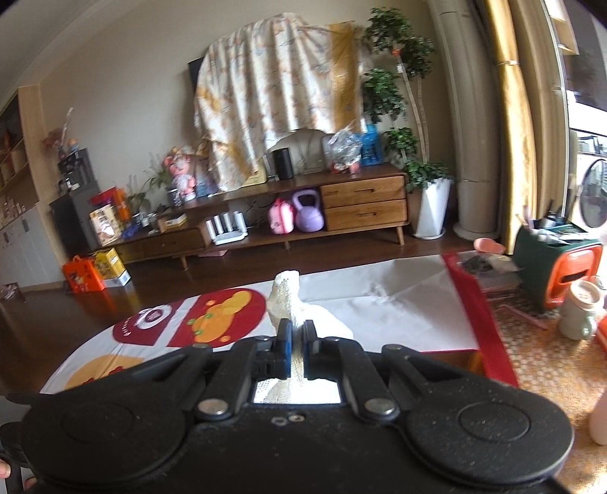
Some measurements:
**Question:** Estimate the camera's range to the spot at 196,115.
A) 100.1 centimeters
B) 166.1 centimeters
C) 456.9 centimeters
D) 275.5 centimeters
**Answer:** B) 166.1 centimeters

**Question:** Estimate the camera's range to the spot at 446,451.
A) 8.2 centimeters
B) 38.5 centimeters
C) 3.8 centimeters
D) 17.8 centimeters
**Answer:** C) 3.8 centimeters

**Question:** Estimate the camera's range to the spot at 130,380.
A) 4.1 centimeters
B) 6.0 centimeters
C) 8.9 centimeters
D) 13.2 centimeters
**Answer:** B) 6.0 centimeters

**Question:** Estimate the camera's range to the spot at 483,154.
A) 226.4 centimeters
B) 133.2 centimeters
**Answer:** B) 133.2 centimeters

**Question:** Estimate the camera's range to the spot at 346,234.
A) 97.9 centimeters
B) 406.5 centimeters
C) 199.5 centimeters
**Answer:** C) 199.5 centimeters

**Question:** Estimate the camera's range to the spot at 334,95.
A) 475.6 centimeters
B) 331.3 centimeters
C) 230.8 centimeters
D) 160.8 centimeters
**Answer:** D) 160.8 centimeters

